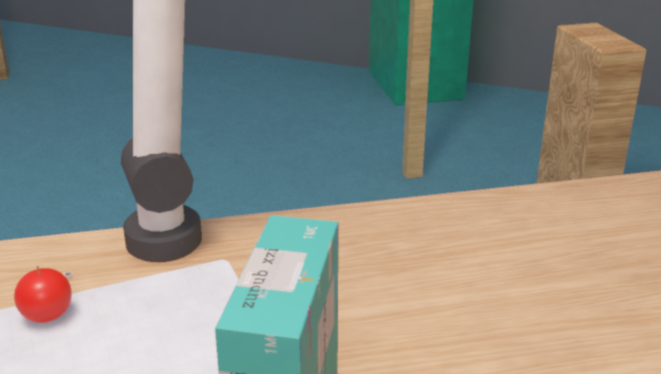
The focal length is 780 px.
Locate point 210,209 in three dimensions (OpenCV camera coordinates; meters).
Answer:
(-0.379, 0.071, 2.467)

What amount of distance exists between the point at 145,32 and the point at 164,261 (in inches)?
11.20

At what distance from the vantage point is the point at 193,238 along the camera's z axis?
0.971 m

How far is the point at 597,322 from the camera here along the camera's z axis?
2.837 ft

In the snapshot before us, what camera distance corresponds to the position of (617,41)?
6.076 ft

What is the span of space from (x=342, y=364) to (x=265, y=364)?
0.940 feet

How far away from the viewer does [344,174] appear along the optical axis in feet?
8.797

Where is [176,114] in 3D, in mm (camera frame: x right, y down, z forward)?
(-180, -85, 907)

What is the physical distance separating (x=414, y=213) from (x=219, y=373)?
1.880ft

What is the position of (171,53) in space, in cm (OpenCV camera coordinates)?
(-17.8, -14.9, 86.8)

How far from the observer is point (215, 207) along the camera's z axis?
247.8 centimetres

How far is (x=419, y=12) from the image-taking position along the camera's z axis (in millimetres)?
2386

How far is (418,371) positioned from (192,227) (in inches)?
13.44

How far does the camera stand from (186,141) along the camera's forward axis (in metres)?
2.918

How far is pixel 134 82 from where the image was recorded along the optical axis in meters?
0.888

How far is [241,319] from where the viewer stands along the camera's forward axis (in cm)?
52.8

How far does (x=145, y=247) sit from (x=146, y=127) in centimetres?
15.2
